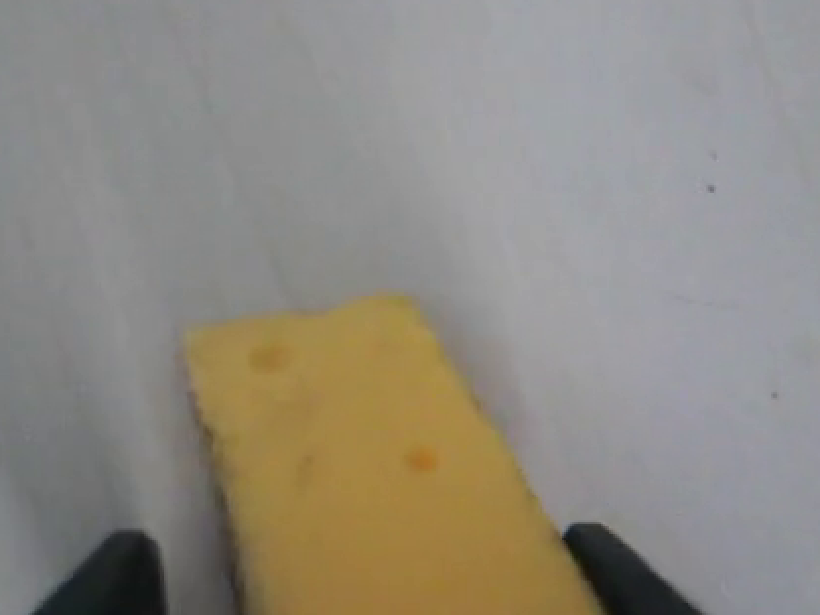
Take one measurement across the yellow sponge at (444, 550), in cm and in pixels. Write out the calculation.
Actual size: about 3.3 cm
Opposite edges: (245, 595), (554, 526)
Size in pixels = sqrt((554 - 245)^2 + (595 - 526)^2) = 317 px
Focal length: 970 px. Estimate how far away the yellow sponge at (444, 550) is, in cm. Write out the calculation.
Depth = focal length * actual size / size in pixels = 970 * 3.3 / 317 = 10.1 cm
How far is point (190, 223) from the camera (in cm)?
14.4
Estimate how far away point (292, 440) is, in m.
0.12
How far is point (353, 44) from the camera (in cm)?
15.5
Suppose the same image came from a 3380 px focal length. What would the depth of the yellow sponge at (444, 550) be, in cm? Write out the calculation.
Depth = focal length * actual size / size in pixels = 3380 * 3.3 / 317 = 35.2 cm
